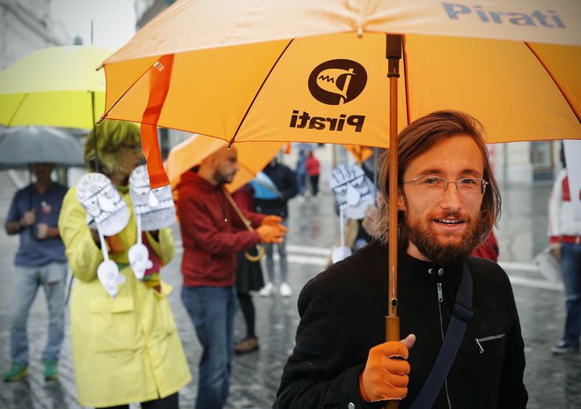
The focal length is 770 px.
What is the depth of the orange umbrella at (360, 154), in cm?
545.3
